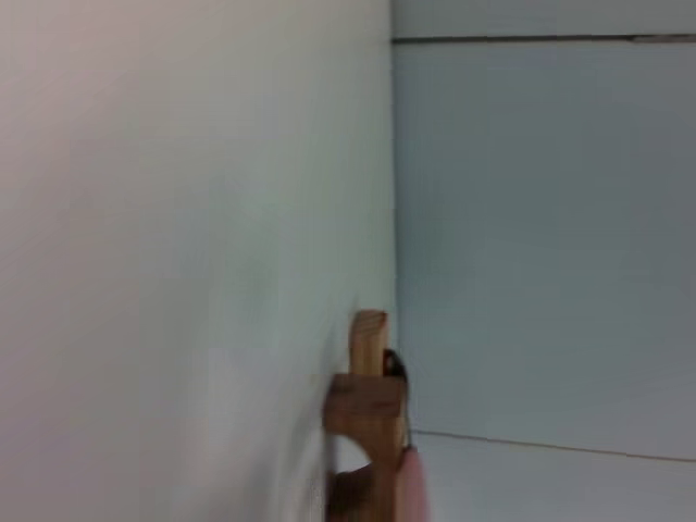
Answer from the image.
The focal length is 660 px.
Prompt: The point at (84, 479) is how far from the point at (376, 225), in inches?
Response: About 13.3 in.

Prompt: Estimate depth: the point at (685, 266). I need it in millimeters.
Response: About 519 mm.

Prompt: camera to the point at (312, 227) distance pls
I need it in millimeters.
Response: About 226 mm.

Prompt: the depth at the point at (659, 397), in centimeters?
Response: About 58.6 cm.

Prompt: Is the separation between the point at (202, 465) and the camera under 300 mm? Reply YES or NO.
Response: YES.

